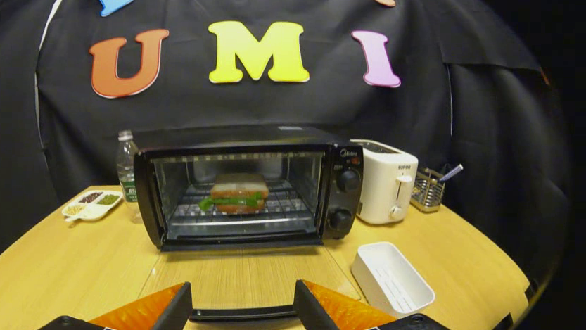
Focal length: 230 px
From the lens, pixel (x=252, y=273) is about 28 cm away.
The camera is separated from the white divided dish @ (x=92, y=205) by 38 cm.
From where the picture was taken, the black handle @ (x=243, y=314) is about 18 cm away.
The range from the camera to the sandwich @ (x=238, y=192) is 36 cm.
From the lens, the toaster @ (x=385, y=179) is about 40 cm away.
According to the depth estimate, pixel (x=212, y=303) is 22 cm from the camera.
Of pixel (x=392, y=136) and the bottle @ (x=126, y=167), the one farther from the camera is pixel (x=392, y=136).
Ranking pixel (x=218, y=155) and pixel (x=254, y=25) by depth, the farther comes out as pixel (x=254, y=25).
